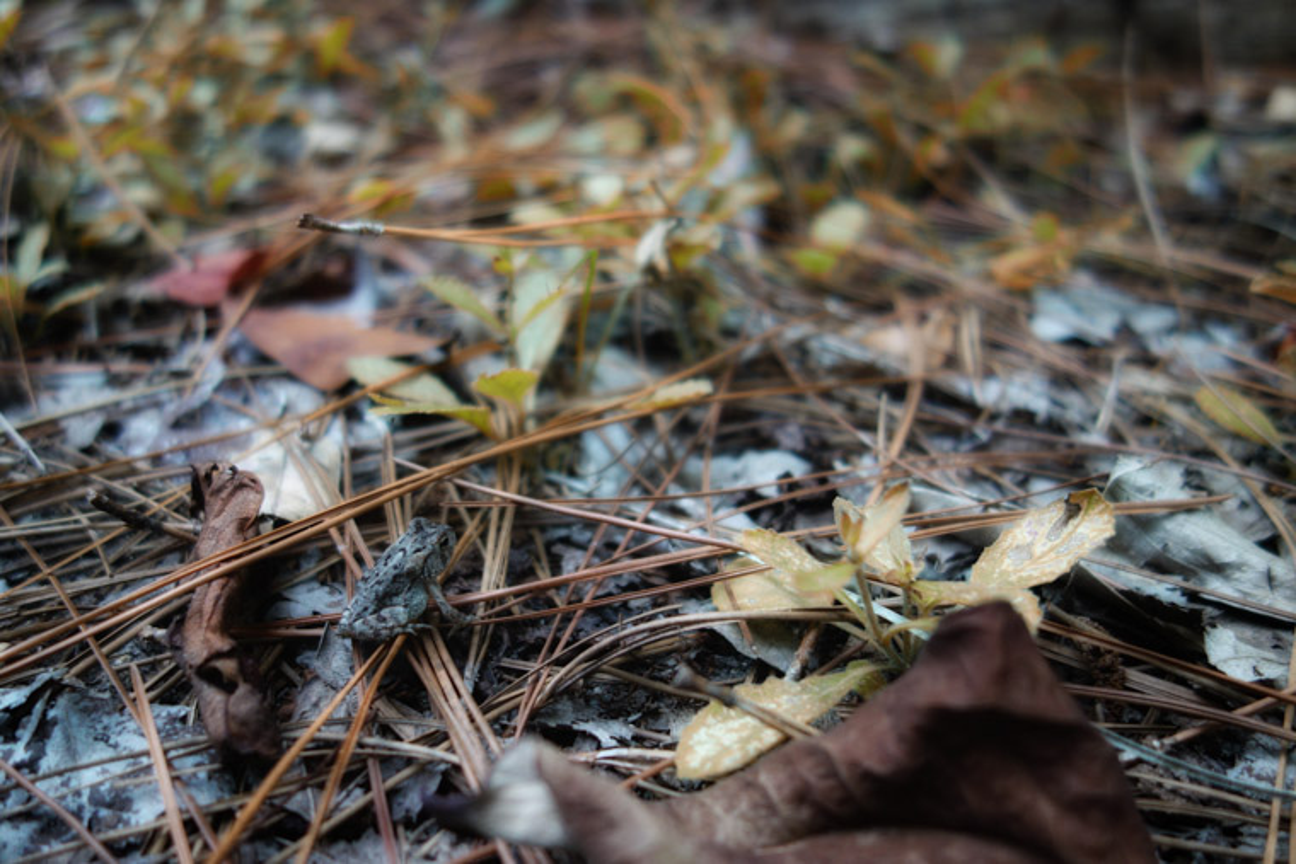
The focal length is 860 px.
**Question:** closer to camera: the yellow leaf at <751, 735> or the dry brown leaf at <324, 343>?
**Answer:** The yellow leaf

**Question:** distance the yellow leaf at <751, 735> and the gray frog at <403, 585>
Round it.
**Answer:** Around 0.06 m

